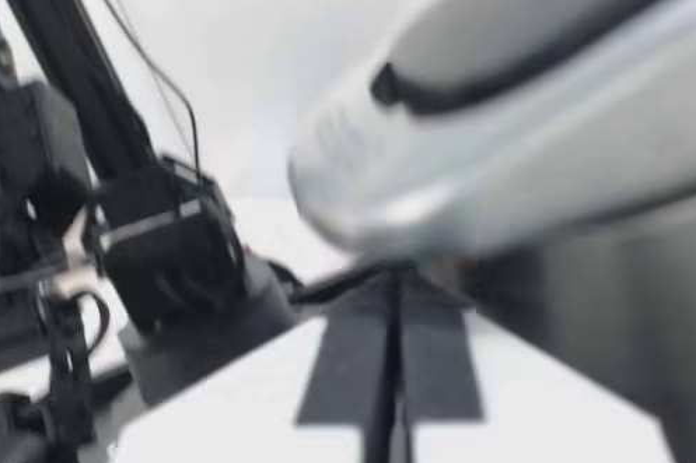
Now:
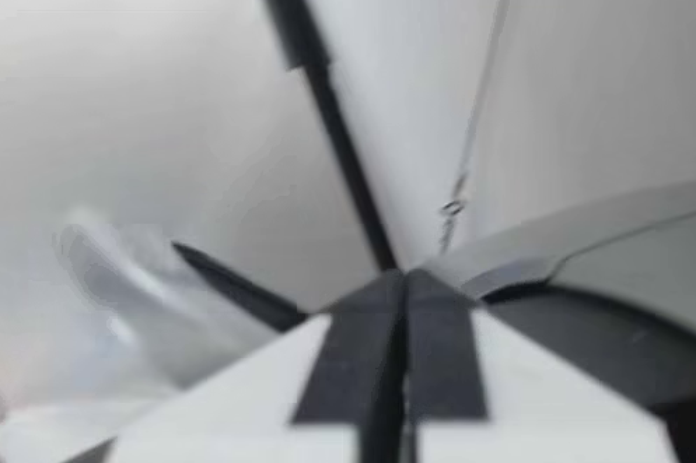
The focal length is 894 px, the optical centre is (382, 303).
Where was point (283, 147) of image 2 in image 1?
out of view
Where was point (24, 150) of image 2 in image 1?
out of view
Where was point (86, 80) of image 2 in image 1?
out of view
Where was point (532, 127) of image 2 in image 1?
out of view
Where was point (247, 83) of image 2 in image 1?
out of view
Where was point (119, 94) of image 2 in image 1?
out of view
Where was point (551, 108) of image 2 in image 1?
out of view
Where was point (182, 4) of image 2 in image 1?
out of view
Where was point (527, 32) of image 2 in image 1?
out of view
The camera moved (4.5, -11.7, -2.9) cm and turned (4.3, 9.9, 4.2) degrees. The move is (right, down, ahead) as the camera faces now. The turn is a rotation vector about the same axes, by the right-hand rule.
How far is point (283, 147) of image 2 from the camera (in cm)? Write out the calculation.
Match in image 1: out of view, so can't triangulate
Depth ~ 76.6 cm
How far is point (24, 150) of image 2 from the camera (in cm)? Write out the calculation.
Match in image 1: out of view, so can't triangulate
Depth ~ 75.1 cm
